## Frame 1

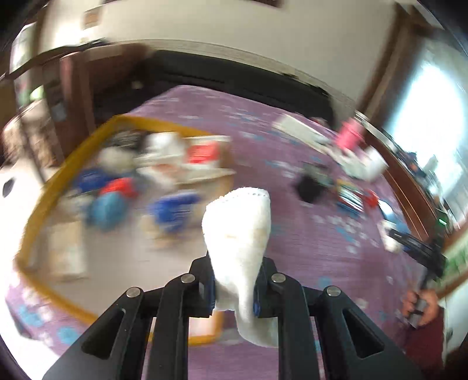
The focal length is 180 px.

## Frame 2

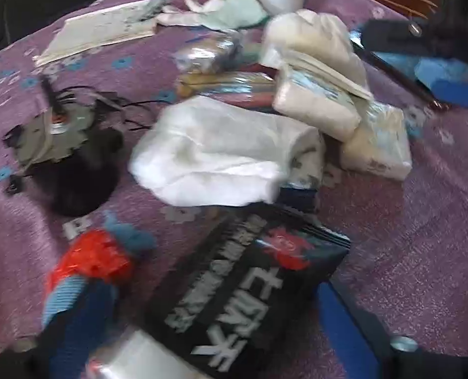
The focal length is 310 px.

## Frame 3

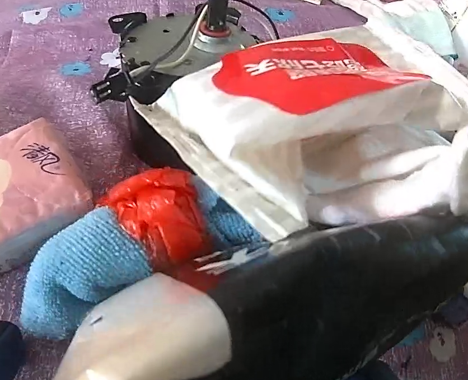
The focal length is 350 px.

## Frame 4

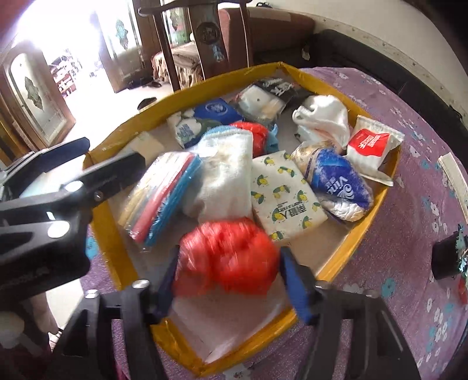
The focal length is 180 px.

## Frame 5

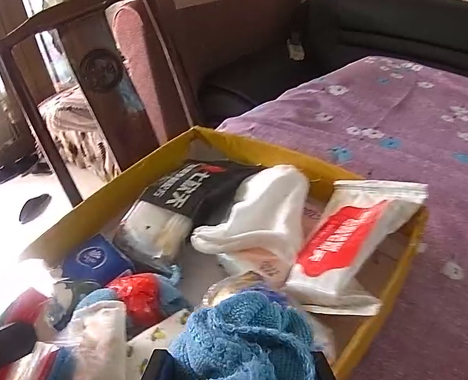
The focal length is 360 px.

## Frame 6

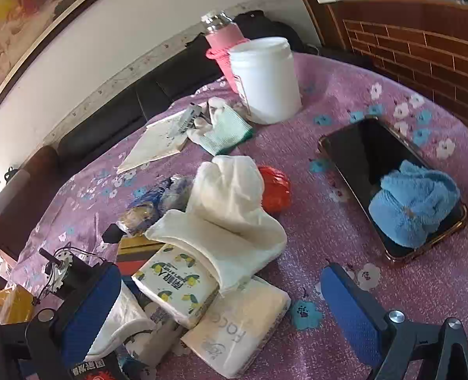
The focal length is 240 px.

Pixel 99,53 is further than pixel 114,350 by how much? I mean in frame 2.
About 24.9 cm
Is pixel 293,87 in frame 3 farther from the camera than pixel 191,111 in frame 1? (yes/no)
No
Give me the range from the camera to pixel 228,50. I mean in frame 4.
About 82.8 cm
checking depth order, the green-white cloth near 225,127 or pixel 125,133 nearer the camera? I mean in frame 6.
The green-white cloth near 225,127
